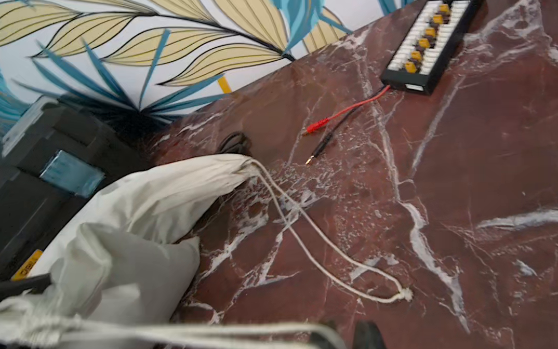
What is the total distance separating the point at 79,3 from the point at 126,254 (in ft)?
1.325

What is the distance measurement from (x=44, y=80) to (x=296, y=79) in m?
0.501

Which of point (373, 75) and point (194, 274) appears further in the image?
point (194, 274)

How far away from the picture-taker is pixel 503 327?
0.758 feet

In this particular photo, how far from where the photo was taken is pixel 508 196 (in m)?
0.263

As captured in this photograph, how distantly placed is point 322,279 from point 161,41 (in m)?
0.472

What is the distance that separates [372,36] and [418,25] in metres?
0.089

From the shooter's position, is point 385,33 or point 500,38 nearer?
point 500,38

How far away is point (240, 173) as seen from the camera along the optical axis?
1.627 ft

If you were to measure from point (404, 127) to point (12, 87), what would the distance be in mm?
773

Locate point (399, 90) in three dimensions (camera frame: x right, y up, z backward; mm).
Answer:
(147, 95, -396)

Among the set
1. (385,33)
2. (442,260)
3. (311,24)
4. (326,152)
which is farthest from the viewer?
(311,24)

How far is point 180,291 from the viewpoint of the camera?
46.9 centimetres

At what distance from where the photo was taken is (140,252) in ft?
1.385

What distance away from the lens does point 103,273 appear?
1.260ft

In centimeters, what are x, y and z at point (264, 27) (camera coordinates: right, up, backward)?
(-1.9, 22.3, -56.1)

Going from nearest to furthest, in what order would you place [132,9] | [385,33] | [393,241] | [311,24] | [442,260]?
1. [442,260]
2. [393,241]
3. [385,33]
4. [311,24]
5. [132,9]

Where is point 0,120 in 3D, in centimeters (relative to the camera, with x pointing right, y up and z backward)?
(-58.4, 11.5, -87.3)

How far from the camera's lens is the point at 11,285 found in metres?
0.365

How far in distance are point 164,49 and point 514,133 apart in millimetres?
563

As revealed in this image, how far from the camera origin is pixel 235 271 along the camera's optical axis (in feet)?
1.451

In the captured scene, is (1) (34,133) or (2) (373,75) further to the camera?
(1) (34,133)

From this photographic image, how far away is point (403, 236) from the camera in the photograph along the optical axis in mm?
313
